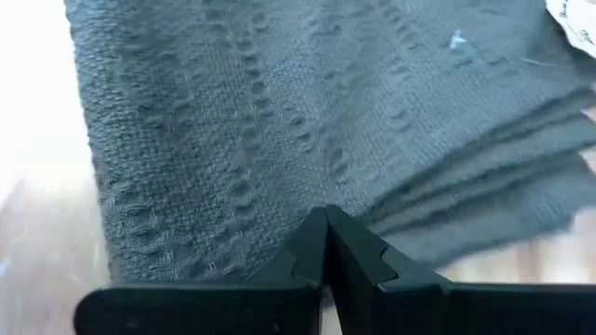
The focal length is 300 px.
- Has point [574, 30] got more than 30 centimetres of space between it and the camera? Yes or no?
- no
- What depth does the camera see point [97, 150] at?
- The depth of point [97, 150] is 10.9 centimetres.
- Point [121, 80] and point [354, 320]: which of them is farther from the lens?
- Out of point [121, 80] and point [354, 320], the one further from the camera is point [121, 80].
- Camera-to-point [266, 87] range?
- From the lens, point [266, 87] is about 13.0 centimetres away.
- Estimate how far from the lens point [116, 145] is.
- In this image, the depth of point [116, 145] is roughly 11.0 centimetres.
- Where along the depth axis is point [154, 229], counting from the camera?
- The distance from the camera to point [154, 229] is 10.5 centimetres.
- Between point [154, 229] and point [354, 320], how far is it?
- In the real scene, point [354, 320] and point [154, 229] are separated by 7.4 centimetres, point to point.
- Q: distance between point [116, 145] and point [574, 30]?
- Measured in 3D, the distance from point [116, 145] to point [574, 30] is 22.4 centimetres.
